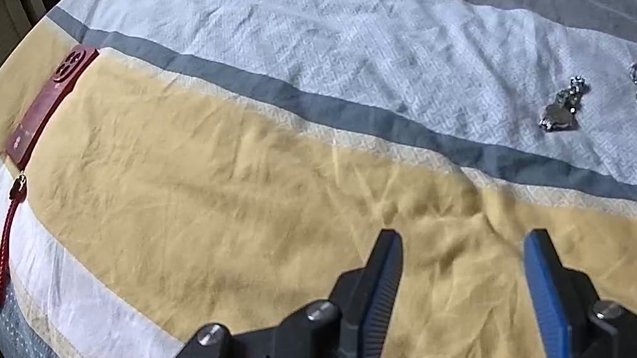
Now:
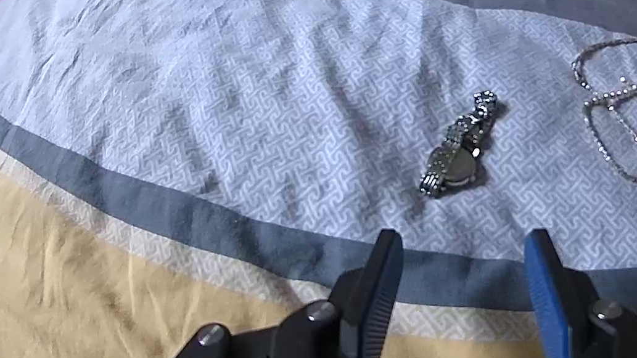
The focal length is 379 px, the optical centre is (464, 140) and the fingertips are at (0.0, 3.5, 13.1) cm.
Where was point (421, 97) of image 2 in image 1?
[538, 75]
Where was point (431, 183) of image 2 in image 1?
[547, 123]
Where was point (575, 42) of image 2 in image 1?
[631, 55]
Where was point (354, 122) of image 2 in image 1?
[501, 83]
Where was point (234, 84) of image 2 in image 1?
[411, 50]
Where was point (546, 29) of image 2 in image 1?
[613, 45]
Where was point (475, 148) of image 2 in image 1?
[572, 108]
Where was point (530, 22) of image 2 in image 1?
[602, 39]
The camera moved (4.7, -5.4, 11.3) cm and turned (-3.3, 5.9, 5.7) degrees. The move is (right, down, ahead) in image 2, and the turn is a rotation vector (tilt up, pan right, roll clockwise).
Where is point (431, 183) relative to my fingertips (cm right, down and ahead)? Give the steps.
In image 1: (547, 123)
Lens distortion: small
Without the rotation = (547, 123) rotated by (3.3, -5.9, -5.7) degrees = (504, 95)
Disparity in y = 95 - 183 = -88 px
Pixels from centre = 95 - 140 = -45 px
Depth = (focal length · move down - pixels from centre · move ahead) / disparity = (379 · (-5.4) - (-45) · 11.3) / (-88) = (-2046.6 - (-508.5)) / (-88) = -1538.1 / (-88) = 17.5 cm
Right of the camera = (x - centre x) · depth / focal length = (431 - 464) · 17.5 / 379 = -1.5 cm
Down from the camera = (y - centre y) · depth / focal length = (183 - 140) · 17.5 / 379 = 2.0 cm
Offset = (right, down, depth) - fingertips = (-1.5, 2.0, 17.5) - (0.0, 3.5, 13.1) = (-1.5, -1.5, 4.4) cm
Between the fingers? no
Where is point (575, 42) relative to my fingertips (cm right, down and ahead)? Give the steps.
In image 1: (631, 55)
Lens distortion: too large to triangulate
Estimated depth ≈ 25.1 cm
Right of the camera ≈ 7.7 cm
Down from the camera ≈ -6.8 cm
Offset = (right, down, depth) - fingertips = (7.7, -6.8, 25.1) - (0.0, 3.5, 13.1) = (7.7, -10.3, 12.0) cm
Between the fingers? no
